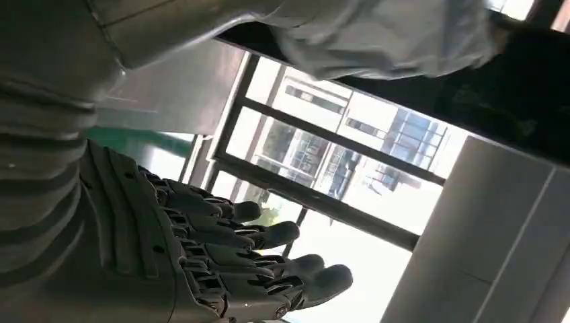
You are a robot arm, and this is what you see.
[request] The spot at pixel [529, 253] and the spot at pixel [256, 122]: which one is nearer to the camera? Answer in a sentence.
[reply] The spot at pixel [529, 253] is nearer.
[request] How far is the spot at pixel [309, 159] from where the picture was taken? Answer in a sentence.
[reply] It's about 2.97m away.
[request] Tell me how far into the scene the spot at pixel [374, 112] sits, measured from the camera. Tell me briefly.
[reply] About 2.83m.
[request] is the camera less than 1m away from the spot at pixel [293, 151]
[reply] No.
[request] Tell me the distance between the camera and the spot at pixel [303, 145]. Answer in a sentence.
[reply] I'd say 2.96m.
